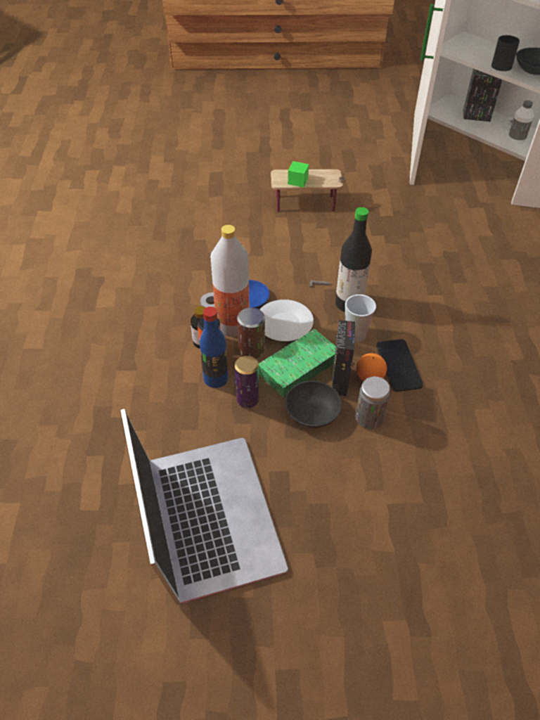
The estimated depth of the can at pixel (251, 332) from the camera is 1.57 metres.
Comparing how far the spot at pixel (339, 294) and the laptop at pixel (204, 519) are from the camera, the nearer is the laptop at pixel (204, 519).
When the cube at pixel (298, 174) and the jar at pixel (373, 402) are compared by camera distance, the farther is the cube.
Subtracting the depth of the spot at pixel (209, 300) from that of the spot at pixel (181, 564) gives -0.49 metres.
